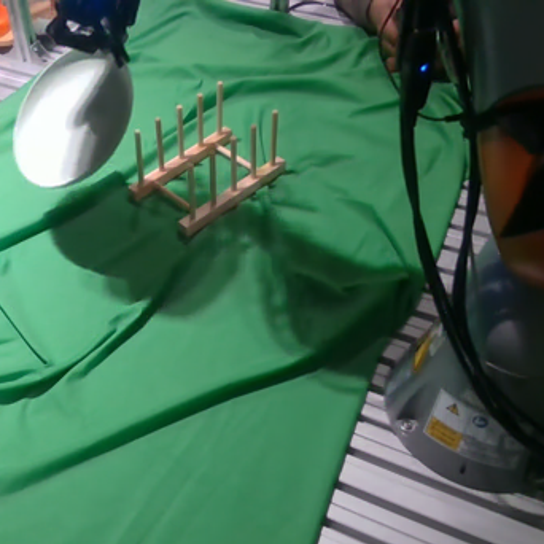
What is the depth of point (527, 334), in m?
0.655
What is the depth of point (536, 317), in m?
0.655
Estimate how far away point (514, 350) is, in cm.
65.8
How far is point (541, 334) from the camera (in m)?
0.652
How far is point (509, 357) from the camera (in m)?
0.660
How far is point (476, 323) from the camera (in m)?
0.678
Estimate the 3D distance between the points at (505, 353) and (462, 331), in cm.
4.3
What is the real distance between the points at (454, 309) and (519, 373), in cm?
8.1
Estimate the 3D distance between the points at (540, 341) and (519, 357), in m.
0.022
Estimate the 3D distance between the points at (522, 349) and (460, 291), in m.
0.077
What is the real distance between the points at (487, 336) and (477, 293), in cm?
4.2
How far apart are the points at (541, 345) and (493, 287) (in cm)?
6.6
